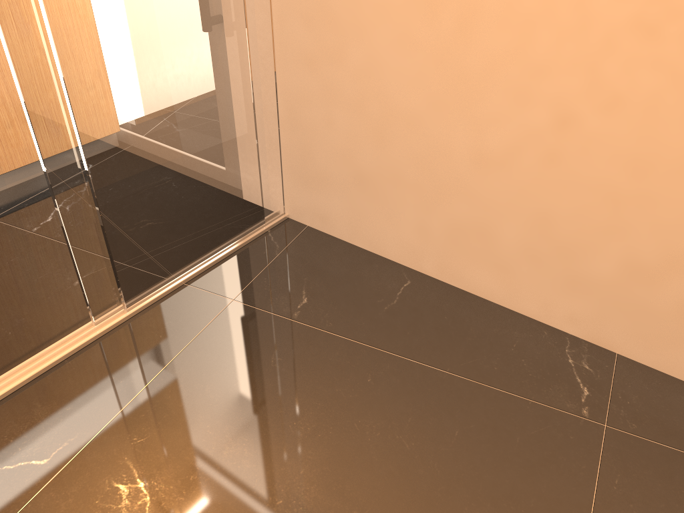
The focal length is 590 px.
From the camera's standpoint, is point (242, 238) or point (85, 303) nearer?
point (85, 303)

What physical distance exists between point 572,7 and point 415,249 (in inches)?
41.0

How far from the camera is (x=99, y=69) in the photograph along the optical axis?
1739 millimetres

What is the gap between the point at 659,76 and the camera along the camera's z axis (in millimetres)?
1543

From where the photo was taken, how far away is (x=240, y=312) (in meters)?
2.18

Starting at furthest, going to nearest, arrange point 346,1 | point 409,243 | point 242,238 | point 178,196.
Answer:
point 242,238
point 409,243
point 178,196
point 346,1

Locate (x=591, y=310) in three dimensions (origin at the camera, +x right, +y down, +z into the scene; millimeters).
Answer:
(839, 183, 1993)

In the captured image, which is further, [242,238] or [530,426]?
[242,238]

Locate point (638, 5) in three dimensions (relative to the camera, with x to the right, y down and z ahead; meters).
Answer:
(0.75, -0.64, 1.50)

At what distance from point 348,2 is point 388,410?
1.35 metres

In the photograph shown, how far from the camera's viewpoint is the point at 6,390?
1.85 m

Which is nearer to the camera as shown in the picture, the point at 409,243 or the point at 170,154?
the point at 170,154

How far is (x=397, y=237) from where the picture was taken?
2.38m

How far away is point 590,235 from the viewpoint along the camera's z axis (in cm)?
187

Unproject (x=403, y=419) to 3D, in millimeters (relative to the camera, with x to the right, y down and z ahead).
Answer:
(184, 489, 1780)

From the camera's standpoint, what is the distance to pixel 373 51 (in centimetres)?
204

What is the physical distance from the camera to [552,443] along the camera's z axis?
5.61 feet

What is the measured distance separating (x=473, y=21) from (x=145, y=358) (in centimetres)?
150

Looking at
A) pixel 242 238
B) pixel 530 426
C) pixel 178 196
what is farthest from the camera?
pixel 242 238

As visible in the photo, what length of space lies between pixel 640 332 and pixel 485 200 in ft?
2.16

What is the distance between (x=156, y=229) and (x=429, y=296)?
1.04 meters

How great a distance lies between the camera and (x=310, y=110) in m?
2.34

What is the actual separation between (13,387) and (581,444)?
5.69ft
